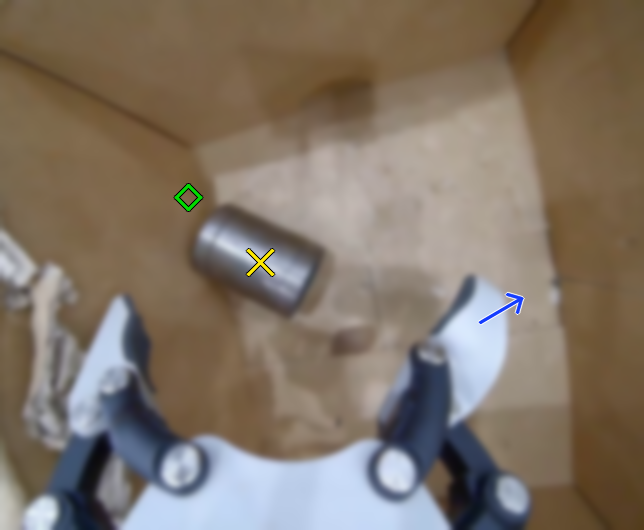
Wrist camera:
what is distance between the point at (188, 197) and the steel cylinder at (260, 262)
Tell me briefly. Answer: About 77 millimeters, straight-line.
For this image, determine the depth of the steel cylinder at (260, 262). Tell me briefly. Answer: It's 168 millimeters away.
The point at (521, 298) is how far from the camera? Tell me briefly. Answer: Around 191 millimeters.
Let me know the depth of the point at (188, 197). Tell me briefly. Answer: The camera is 196 millimeters from the point at (188, 197).
